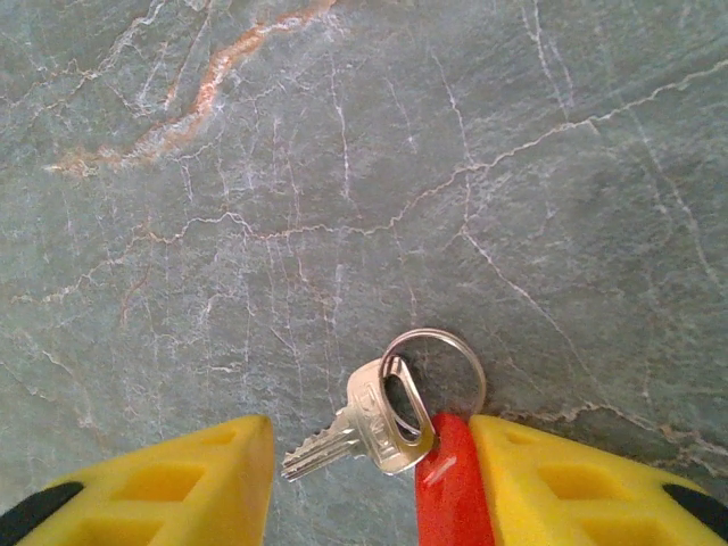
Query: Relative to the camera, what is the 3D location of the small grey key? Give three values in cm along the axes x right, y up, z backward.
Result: (-0.1, -3.7, -10.1)
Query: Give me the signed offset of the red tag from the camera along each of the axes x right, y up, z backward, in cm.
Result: (1.6, -4.6, -8.1)
